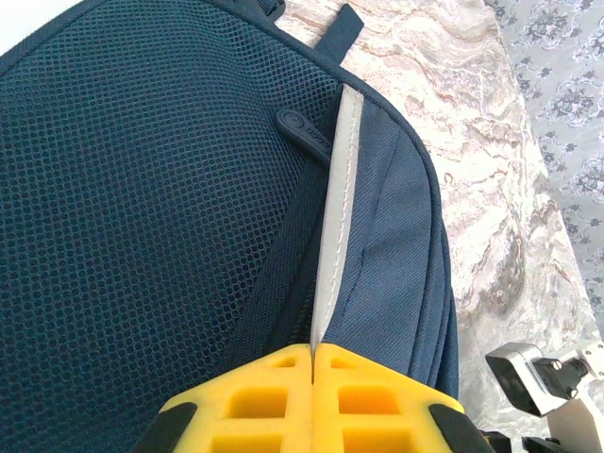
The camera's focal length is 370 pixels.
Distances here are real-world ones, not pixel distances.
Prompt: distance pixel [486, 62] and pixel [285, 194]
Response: 42.4 centimeters or so.

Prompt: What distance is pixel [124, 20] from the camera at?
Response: Close to 15.5 centimeters.

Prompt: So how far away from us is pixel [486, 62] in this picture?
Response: 45.7 centimeters or so.

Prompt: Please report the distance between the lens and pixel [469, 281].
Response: About 35.4 centimeters.

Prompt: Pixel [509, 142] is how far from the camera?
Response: 45.3 centimeters.

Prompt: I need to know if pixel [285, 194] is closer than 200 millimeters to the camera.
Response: yes

